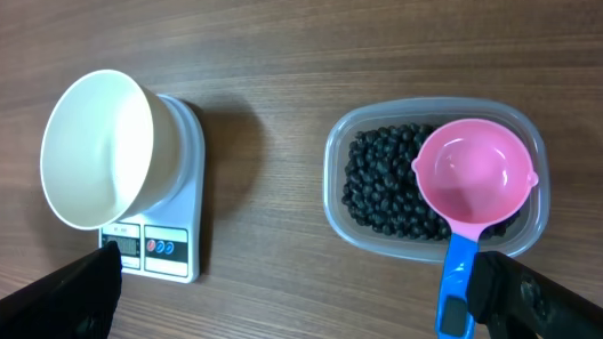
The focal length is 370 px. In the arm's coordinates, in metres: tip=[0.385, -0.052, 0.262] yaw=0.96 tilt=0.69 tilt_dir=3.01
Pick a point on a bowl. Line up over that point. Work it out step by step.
Bowl: at (435, 111)
Spot straight below the gripper: (400, 221)
Error right in the picture ≈ 0.031 m
Error up in the picture ≈ 0.084 m
Picture right, in the arm's axes = (cos(yaw), sin(yaw)) = (cos(0.96), sin(0.96)) = (0.574, 0.819)
Picture up, in the arm's axes = (-sin(yaw), cos(yaw)) = (-0.819, 0.574)
Move = error right · picture right + error up · picture up = 0.031 · (0.574, 0.819) + 0.084 · (-0.819, 0.574) = (-0.051, 0.074) m
Goal = tip + move = (0.385, -0.052) + (-0.051, 0.074) = (0.334, 0.022) m
Distance to move = √((-0.051)² + 0.074²) = 0.090 m
Already lined up (within 0.02 m)? 0.090 ≥ 0.02, so no
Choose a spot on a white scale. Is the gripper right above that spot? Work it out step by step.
White scale: at (157, 235)
Spot straight below the gripper: (400, 221)
Error right in the picture ≈ -0.285 m
Error up in the picture ≈ -0.027 m
Picture right, in the arm's axes = (cos(yaw), sin(yaw)) = (cos(0.96), sin(0.96)) = (0.574, 0.819)
Picture up, in the arm's axes = (-sin(yaw), cos(yaw)) = (-0.819, 0.574)
Move = error right · picture right + error up · picture up = -0.285 · (0.574, 0.819) + (-0.027) · (-0.819, 0.574) = (-0.141, -0.249) m
Goal = tip + move = (0.385, -0.052) + (-0.141, -0.249) = (0.244, -0.301) m
Distance to move = √((-0.141)² + (-0.249)²) = 0.286 m
Lined up (within 0.02 m)? 0.286 ≥ 0.02, so no
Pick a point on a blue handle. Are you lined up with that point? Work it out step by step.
Blue handle: at (456, 321)
Spot straight below the gripper: (400, 221)
Error right in the picture ≈ 0.037 m
Error up in the picture ≈ -0.065 m
Picture right, in the arm's axes = (cos(yaw), sin(yaw)) = (cos(0.96), sin(0.96)) = (0.574, 0.819)
Picture up, in the arm's axes = (-sin(yaw), cos(yaw)) = (-0.819, 0.574)
Move = error right · picture right + error up · picture up = 0.037 · (0.574, 0.819) + (-0.065) · (-0.819, 0.574) = (0.074, -0.007) m
Goal = tip + move = (0.385, -0.052) + (0.074, -0.007) = (0.459, -0.059) m
Distance to move = √(0.074² + (-0.007)²) = 0.074 m
Lined up (within 0.02 m)? 0.074 ≥ 0.02, so no
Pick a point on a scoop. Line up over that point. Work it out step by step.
Scoop: at (471, 166)
Spot straight below the gripper: (400, 221)
Error right in the picture ≈ 0.054 m
Error up in the picture ≈ 0.041 m
Picture right, in the arm's axes = (cos(yaw), sin(yaw)) = (cos(0.96), sin(0.96)) = (0.574, 0.819)
Picture up, in the arm's axes = (-sin(yaw), cos(yaw)) = (-0.819, 0.574)
Move = error right · picture right + error up · picture up = 0.054 · (0.574, 0.819) + 0.041 · (-0.819, 0.574) = (-0.003, 0.068) m
Goal = tip + move = (0.385, -0.052) + (-0.003, 0.068) = (0.382, 0.016) m
Distance to move = √((-0.003)² + 0.068²) = 0.068 m
Already lined up (within 0.02 m)? 0.068 ≥ 0.02, so no
